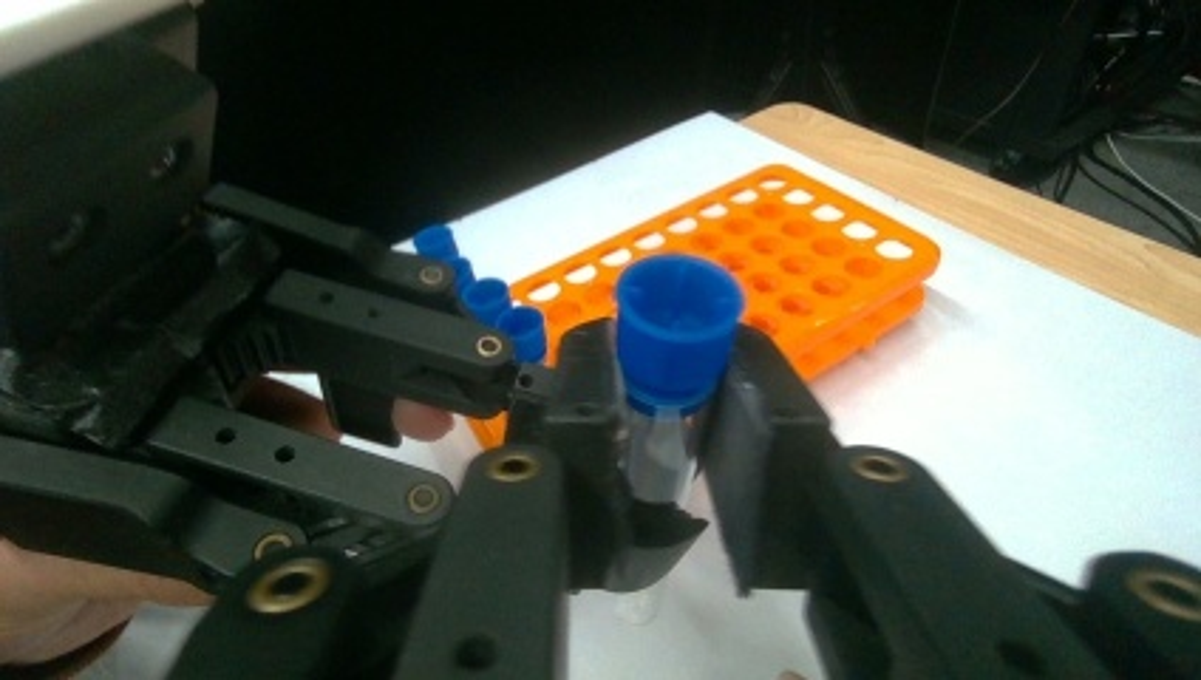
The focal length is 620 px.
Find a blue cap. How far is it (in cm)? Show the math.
Position in the image: (681, 369)
Edge pixels: (681, 256), (681, 409)
Size in the image = 409 − 256 = 153 px
Actual size ≈ 2.2 cm
Distance = focal length × actual size / size in the image = 620 × 2.2 / 153 = 8.9 cm
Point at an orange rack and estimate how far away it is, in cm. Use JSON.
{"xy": [831, 264], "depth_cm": 30.9}
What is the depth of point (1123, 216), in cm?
133.3
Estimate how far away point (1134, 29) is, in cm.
136.0
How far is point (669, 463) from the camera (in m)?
0.10
